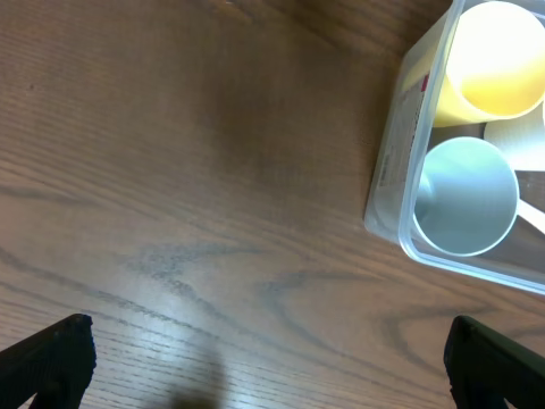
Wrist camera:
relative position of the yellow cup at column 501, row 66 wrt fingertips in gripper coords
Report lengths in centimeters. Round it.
Right 17 cm / up 5 cm / forward 21 cm

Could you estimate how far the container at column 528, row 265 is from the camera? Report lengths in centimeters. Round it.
33 cm

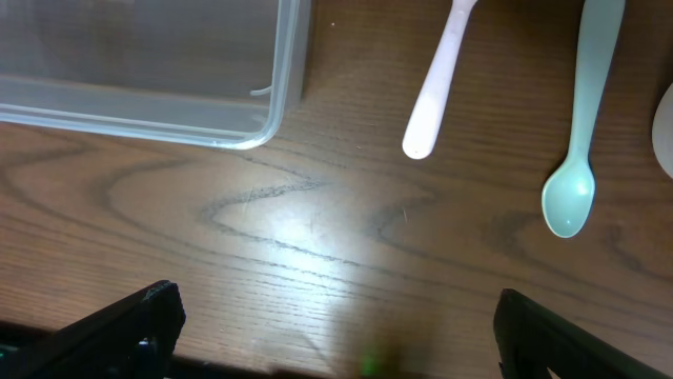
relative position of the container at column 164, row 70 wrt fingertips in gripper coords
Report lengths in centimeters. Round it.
Left 13 cm / up 5 cm / forward 19 cm

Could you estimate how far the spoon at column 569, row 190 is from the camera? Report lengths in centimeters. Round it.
23 cm

